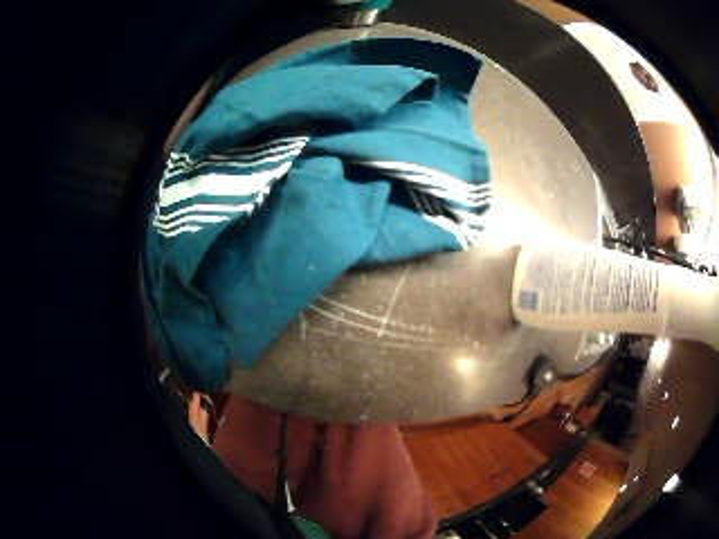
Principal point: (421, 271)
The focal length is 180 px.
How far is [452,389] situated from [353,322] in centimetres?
13.0

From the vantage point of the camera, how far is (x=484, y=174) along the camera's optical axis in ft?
0.477

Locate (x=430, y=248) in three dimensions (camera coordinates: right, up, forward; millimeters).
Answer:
(6, 17, 131)

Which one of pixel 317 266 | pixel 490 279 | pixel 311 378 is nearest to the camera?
pixel 317 266

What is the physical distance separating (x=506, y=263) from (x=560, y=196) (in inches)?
7.09

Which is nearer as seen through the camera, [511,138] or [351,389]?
[351,389]

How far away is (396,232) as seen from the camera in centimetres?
12.9

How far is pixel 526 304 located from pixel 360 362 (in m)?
0.171

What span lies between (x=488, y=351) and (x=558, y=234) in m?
0.198

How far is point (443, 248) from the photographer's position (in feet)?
0.437

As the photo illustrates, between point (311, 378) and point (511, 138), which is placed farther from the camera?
point (511, 138)

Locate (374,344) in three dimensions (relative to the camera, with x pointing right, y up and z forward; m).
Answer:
(-0.040, -0.061, 0.143)

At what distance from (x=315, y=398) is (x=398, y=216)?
17.6 cm

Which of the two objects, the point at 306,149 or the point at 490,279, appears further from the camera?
the point at 490,279

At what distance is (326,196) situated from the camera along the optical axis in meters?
0.095

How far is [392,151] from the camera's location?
0.117 meters

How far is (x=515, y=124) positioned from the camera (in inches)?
7.57

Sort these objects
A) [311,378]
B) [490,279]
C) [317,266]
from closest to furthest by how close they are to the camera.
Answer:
[317,266], [311,378], [490,279]

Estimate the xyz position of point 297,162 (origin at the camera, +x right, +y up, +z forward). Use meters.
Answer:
(-0.085, 0.075, 0.093)

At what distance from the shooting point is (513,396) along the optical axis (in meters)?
0.217

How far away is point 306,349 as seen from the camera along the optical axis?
0.123 m

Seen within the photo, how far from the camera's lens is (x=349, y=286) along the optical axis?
13.6cm
